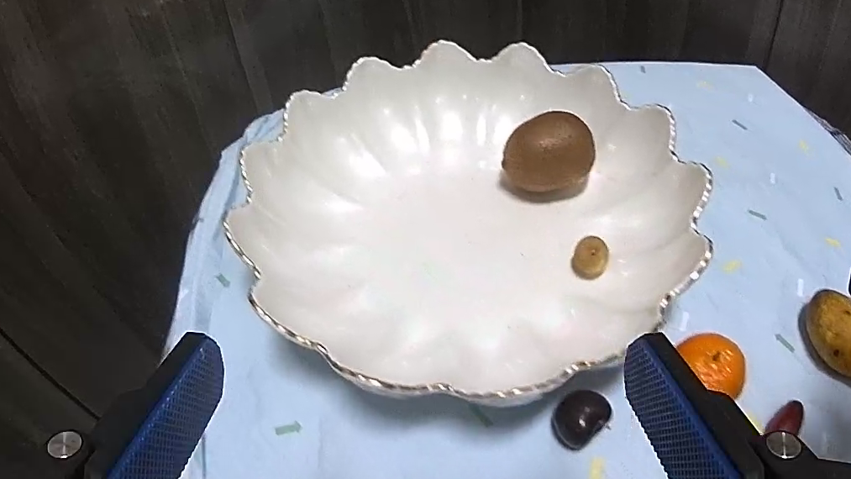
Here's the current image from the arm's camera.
In this picture, the bowl located at column 380, row 230 is positioned, with respect to the small brown fruit located at column 548, row 155, to the left.
In image terms, the vertical direction the bowl located at column 380, row 230 must move to reach the small brown fruit located at column 548, row 155 is up.
